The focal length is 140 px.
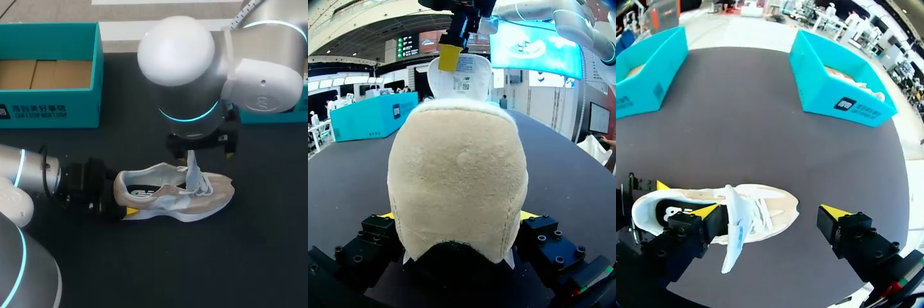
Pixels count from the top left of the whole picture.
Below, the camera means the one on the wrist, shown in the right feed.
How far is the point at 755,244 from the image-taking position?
231 mm

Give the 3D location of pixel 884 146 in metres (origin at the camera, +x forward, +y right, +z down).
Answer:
(0.421, 0.480, -0.036)

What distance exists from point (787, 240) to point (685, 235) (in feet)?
0.833

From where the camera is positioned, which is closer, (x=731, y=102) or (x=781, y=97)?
(x=731, y=102)

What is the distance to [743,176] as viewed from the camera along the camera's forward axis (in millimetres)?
270

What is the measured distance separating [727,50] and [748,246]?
24.25 inches

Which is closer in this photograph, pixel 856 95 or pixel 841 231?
pixel 841 231

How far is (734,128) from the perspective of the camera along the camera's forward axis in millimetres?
299

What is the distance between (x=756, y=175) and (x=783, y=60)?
0.434 meters

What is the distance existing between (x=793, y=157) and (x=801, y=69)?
27.3cm

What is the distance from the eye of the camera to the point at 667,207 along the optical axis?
178 millimetres

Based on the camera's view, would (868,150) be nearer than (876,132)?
Yes

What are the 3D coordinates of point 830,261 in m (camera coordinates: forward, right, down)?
(0.244, 0.157, 0.280)

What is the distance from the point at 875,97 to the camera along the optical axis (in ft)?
0.884

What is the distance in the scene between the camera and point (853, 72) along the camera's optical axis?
486 millimetres

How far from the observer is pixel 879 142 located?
1.377 feet

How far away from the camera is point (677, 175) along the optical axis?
238mm

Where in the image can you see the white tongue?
(735, 224)
